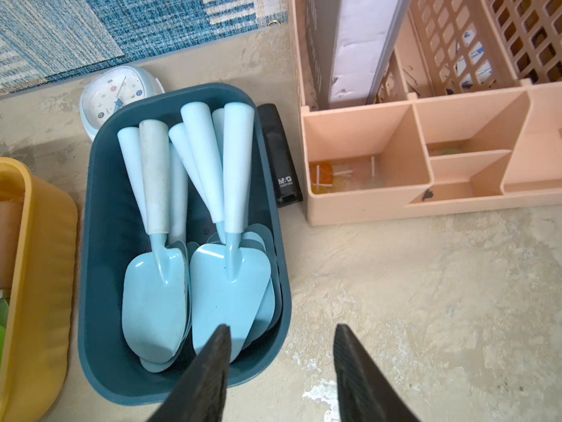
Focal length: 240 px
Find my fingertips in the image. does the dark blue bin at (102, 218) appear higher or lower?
higher
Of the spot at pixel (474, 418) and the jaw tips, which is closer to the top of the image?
the jaw tips
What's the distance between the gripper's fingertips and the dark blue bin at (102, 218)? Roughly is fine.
21cm
